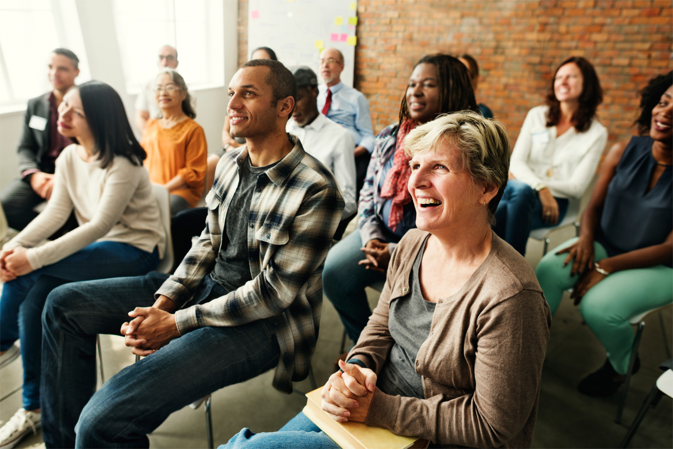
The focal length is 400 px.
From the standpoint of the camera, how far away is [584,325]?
8.21 feet

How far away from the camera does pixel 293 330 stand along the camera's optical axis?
141 centimetres

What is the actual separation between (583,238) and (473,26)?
12.2 ft

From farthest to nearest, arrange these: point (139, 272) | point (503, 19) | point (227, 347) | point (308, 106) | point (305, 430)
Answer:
point (503, 19) → point (308, 106) → point (139, 272) → point (227, 347) → point (305, 430)

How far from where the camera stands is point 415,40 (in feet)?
15.3

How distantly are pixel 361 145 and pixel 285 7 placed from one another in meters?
1.14

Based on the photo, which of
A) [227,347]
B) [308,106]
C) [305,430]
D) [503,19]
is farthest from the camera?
[503,19]

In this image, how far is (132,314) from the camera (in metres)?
1.26

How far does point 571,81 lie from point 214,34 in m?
2.31

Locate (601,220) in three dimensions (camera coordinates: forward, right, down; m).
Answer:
(2.04, 1.34, -0.02)

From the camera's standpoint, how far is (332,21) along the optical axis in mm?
2355

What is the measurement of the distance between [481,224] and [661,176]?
1414 mm

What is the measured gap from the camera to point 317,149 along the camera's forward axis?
2.28 meters

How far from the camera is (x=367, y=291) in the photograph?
118 inches

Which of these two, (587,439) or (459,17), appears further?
(459,17)

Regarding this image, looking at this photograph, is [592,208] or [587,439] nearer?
[587,439]

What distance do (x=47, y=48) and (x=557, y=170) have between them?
122 inches

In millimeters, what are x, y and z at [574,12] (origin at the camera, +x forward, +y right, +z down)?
(4473, 2636, -2342)

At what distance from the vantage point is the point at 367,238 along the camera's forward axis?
192 centimetres

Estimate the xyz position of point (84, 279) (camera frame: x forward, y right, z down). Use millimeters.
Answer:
(1741, -1086, 236)

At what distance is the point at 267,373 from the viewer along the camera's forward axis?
2.01 metres

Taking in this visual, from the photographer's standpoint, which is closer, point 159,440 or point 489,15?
point 159,440

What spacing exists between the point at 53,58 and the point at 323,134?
4.89 feet
